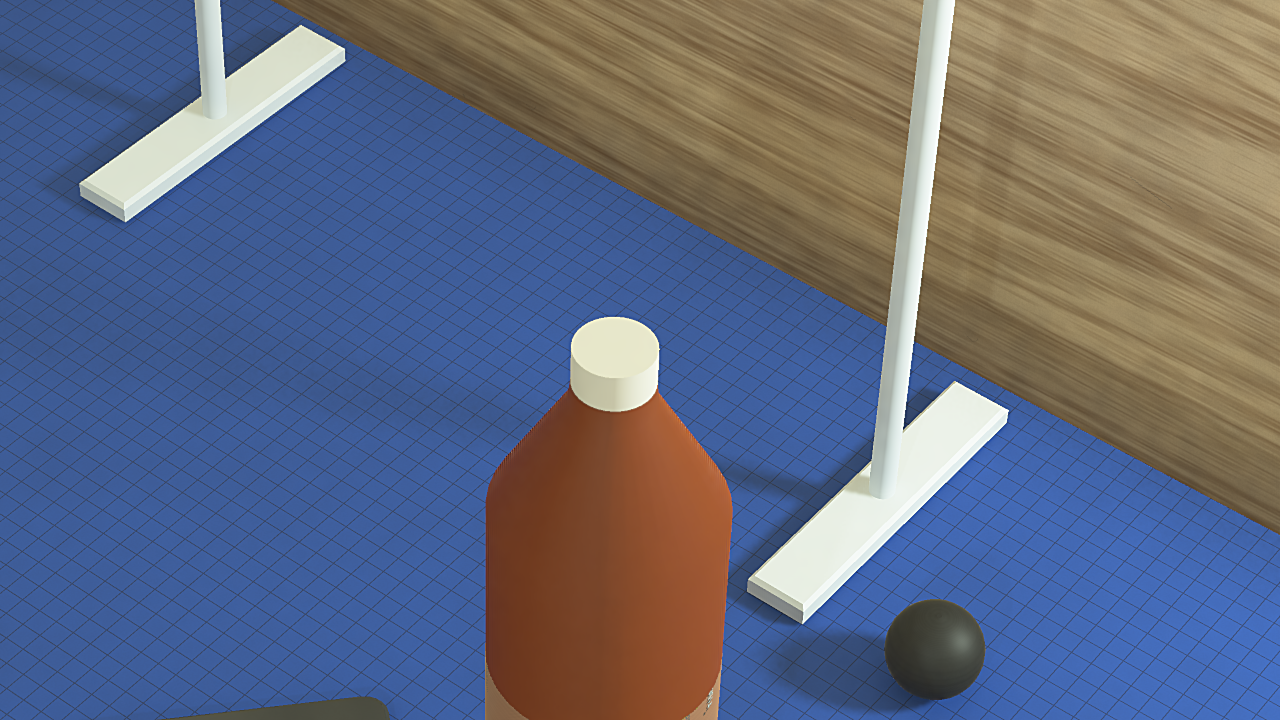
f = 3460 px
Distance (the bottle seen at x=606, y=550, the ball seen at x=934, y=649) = 0.29 m
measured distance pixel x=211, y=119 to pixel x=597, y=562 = 0.59 m
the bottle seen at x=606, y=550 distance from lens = 1.20 m
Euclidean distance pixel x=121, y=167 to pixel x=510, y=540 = 0.54 m
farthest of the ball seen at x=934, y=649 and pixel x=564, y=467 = The ball seen at x=934, y=649
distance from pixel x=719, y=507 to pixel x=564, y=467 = 0.06 m
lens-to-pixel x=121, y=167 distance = 1.69 m
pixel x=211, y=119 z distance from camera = 1.71 m
